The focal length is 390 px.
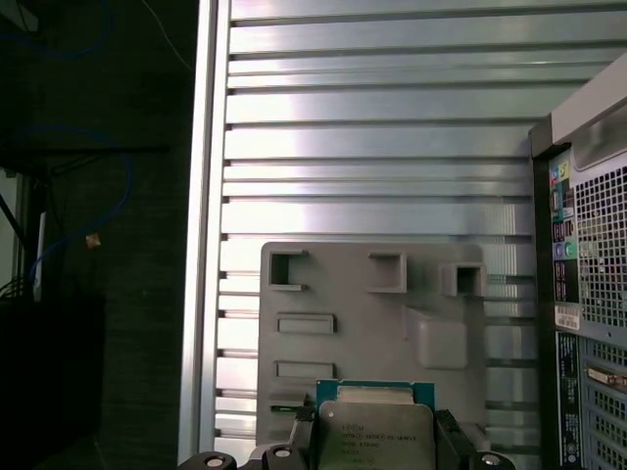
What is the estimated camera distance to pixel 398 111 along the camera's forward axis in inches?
15.56

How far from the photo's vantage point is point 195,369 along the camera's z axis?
38.8cm

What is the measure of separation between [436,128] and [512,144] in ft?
0.247

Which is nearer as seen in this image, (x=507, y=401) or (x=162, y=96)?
(x=507, y=401)

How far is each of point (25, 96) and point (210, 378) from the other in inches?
57.83

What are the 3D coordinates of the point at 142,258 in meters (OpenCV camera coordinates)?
(-0.549, 0.059, 1.249)

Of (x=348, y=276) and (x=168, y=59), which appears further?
(x=168, y=59)

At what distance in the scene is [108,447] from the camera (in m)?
1.211

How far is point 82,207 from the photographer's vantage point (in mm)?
1283

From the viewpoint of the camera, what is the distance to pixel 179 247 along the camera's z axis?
123.9 centimetres

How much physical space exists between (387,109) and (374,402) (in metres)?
0.324

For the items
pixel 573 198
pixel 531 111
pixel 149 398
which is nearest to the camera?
pixel 573 198

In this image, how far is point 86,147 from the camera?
1.305 m

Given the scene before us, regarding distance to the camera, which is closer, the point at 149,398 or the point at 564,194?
the point at 564,194

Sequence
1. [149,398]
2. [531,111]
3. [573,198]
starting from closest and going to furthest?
[573,198]
[531,111]
[149,398]

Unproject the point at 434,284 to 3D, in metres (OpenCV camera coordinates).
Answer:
(0.117, 0.042, 0.372)

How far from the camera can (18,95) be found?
135.0cm

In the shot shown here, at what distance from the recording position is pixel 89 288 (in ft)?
4.123

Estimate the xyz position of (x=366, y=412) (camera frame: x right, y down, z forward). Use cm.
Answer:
(2.0, 6.3, 14.2)

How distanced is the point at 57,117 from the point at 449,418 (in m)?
1.589

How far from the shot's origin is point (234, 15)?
1.393ft

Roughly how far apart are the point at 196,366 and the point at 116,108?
3.993 ft

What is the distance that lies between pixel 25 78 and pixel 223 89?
1376mm
